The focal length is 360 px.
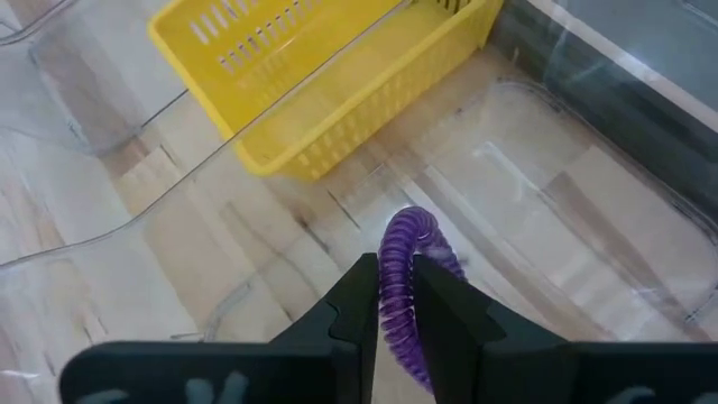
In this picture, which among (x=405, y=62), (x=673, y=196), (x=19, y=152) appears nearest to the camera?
(x=405, y=62)

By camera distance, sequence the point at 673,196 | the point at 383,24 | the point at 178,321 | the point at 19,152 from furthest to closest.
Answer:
the point at 19,152 → the point at 383,24 → the point at 178,321 → the point at 673,196

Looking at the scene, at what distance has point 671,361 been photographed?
0.036 metres

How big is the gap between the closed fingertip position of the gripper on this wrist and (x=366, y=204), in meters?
0.086

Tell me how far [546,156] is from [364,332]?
0.158 m

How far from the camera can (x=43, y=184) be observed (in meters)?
0.235

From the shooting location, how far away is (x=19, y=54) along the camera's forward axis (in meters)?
0.272

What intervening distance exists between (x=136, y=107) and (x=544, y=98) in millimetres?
249

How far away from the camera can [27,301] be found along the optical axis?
0.213 meters

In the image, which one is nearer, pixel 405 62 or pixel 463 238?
pixel 405 62

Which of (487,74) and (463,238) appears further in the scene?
(487,74)

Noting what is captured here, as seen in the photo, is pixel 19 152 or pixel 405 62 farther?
pixel 19 152

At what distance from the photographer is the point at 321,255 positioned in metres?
0.189

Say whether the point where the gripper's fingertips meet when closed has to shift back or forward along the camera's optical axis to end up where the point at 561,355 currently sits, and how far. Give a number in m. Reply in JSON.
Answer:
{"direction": "back", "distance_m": 0.070}

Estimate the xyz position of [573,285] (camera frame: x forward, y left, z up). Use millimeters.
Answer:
(165, -97, -37)

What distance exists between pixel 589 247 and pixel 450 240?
6.3cm

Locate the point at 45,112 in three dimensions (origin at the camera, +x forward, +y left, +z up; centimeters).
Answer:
(25.2, 21.9, 6.4)

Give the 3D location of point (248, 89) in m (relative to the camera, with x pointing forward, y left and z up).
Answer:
(0.220, 0.067, 0.070)

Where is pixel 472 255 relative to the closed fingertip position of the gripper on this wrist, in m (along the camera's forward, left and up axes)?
(0.067, -0.044, -0.006)

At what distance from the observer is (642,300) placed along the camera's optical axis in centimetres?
15.9

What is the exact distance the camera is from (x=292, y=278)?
188mm

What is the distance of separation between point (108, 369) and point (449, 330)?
57mm

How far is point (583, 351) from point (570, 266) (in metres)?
0.152

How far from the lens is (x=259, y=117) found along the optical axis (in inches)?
8.46

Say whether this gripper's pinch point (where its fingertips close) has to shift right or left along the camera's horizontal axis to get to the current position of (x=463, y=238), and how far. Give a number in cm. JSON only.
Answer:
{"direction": "right", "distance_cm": 4.0}

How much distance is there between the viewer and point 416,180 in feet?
0.627

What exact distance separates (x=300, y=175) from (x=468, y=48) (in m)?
0.109
